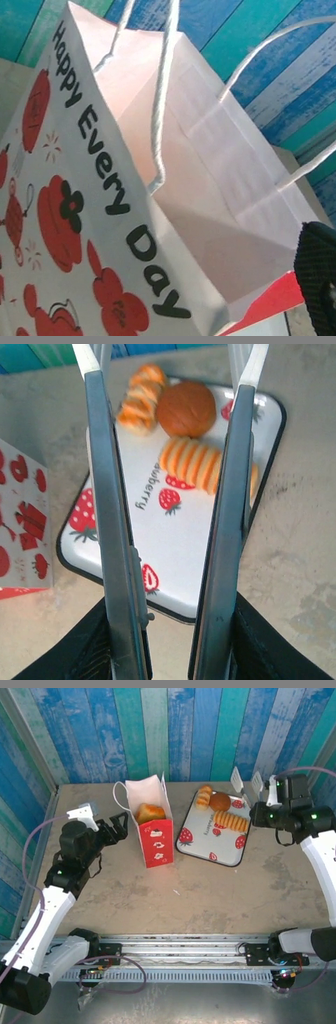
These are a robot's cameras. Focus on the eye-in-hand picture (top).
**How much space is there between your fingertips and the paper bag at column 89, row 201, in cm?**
10.4

